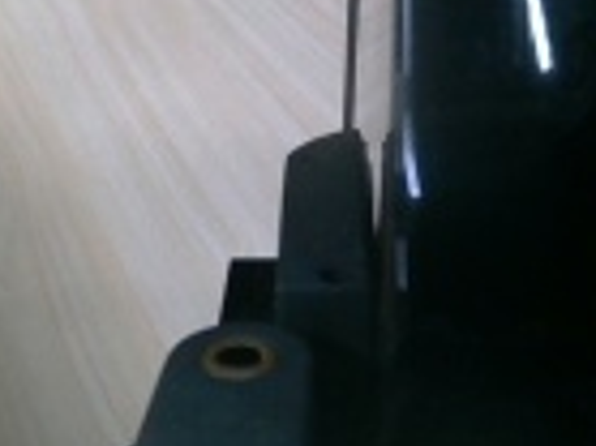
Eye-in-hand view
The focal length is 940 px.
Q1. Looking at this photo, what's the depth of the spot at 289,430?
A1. 67 mm

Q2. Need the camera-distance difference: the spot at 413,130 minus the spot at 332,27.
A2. -329 mm

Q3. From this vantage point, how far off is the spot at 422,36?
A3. 65 mm

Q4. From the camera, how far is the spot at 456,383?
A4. 67 mm

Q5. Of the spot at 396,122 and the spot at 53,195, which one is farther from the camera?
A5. the spot at 53,195

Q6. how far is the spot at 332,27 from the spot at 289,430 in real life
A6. 342 mm

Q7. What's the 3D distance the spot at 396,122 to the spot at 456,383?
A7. 19 mm

